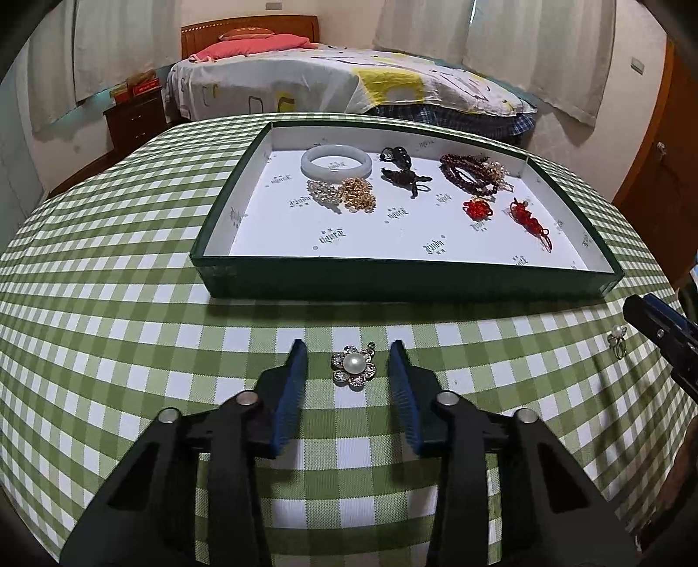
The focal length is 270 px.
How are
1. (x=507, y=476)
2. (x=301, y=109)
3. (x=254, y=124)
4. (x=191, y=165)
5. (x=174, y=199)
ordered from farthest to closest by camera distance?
(x=301, y=109), (x=254, y=124), (x=191, y=165), (x=174, y=199), (x=507, y=476)

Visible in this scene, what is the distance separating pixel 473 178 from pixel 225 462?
317mm

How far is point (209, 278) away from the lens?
127 millimetres

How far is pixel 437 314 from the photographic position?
0.149 metres

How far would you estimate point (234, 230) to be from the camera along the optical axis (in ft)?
0.569

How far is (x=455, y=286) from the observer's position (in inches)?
5.57

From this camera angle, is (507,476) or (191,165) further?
(191,165)

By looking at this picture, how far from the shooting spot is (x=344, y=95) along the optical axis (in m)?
0.439

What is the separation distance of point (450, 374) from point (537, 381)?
61 mm

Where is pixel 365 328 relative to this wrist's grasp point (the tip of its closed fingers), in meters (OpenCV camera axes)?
(0.008, -0.010, 0.010)

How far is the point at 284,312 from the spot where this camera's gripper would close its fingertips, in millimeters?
41

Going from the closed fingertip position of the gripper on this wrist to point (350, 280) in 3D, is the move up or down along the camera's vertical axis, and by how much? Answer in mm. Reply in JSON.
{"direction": "up", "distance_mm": 35}

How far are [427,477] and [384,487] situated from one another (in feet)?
0.065

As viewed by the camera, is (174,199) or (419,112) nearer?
(174,199)

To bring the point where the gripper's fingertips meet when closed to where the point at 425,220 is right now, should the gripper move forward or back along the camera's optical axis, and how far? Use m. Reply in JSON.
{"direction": "forward", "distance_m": 0.073}

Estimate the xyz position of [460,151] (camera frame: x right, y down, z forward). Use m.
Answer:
(0.132, -0.155, 0.274)

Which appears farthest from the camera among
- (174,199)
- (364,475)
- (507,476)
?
(174,199)

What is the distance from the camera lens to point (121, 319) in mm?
124

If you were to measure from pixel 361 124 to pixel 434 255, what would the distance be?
0.575 feet

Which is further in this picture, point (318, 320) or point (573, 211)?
point (573, 211)

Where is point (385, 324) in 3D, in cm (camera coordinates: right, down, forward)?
(1.9, 2.3, 14.3)

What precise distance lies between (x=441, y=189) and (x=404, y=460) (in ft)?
0.752

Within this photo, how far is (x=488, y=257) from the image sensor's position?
0.184 m

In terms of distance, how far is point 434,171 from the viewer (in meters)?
0.263

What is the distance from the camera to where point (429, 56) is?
130.5 centimetres

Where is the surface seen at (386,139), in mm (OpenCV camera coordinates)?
(41, -157, 267)

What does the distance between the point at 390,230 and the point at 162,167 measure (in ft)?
0.928
